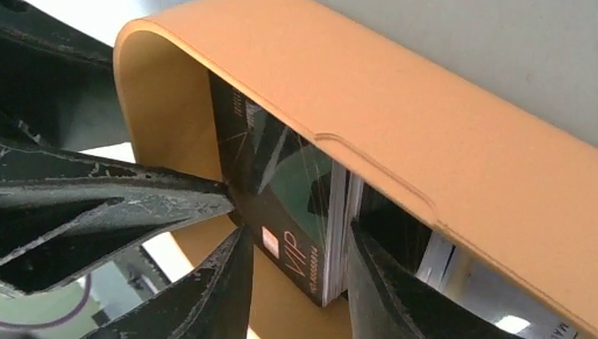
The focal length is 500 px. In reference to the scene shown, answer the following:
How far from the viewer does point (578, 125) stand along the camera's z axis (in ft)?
0.32

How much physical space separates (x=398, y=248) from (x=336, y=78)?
0.05 metres

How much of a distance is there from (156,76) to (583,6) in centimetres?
10.9

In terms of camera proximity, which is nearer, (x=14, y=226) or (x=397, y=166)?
(x=397, y=166)

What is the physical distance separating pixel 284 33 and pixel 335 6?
0.081 feet

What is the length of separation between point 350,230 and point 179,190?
0.06 meters

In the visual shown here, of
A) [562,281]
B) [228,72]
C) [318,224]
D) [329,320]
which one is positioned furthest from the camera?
[329,320]

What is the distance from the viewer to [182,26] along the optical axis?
112 mm

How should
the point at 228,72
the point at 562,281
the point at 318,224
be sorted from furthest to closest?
the point at 318,224 > the point at 228,72 > the point at 562,281

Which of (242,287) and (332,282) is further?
(332,282)

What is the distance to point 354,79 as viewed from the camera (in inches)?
3.93

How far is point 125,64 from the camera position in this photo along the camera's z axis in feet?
0.45

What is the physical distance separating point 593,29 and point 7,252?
0.548ft

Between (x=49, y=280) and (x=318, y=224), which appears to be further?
(x=49, y=280)

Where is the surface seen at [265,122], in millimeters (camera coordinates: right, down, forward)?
(-9, -13, 140)

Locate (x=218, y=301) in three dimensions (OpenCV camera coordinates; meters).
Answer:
(-0.014, 0.024, 0.090)

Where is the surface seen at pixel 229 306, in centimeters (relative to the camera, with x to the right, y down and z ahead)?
(-1.4, 2.7, 9.8)

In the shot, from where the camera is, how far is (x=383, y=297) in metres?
0.09

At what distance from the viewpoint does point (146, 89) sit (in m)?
0.15

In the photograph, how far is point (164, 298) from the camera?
0.297ft

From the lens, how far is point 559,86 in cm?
9.5

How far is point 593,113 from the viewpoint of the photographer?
0.09 m

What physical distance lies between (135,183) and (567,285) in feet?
0.39
